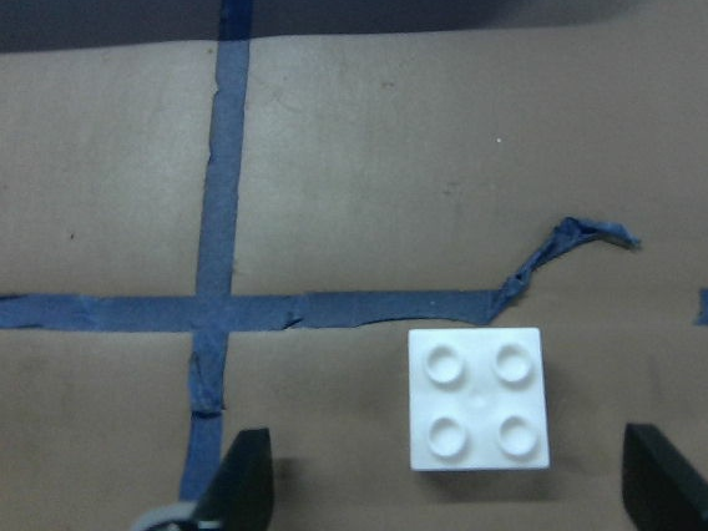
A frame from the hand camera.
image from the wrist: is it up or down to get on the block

up

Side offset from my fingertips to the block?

0.006 m right

